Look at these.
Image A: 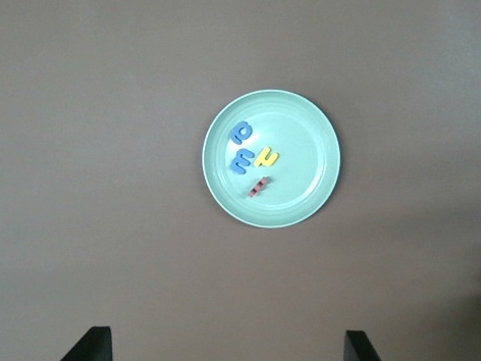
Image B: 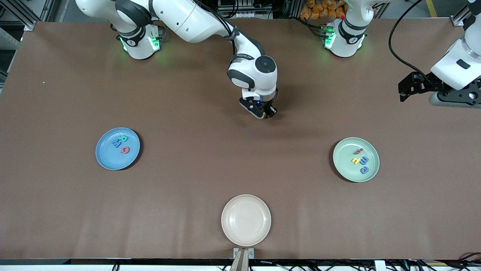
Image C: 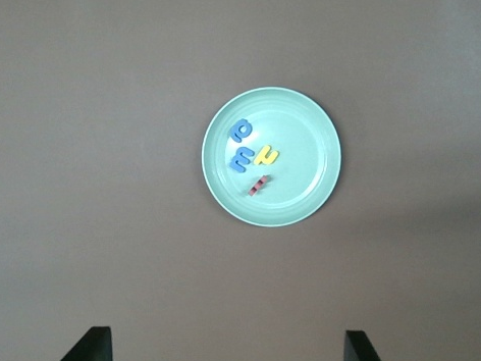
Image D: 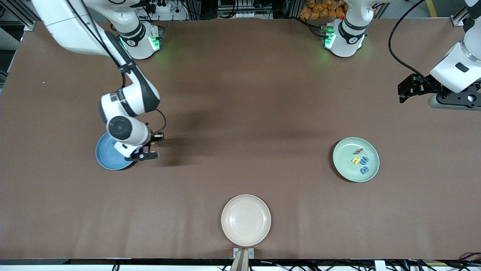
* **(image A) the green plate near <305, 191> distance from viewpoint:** 0.585 m
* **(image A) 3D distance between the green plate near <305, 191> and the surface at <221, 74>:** 0.214 m
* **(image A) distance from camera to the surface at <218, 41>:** 0.590 m
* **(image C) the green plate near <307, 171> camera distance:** 0.580 m
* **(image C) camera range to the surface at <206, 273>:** 0.623 m
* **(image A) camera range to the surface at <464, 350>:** 0.582 m
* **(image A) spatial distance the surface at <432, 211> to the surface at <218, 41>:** 0.402 m
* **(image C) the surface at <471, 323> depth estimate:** 0.575 m
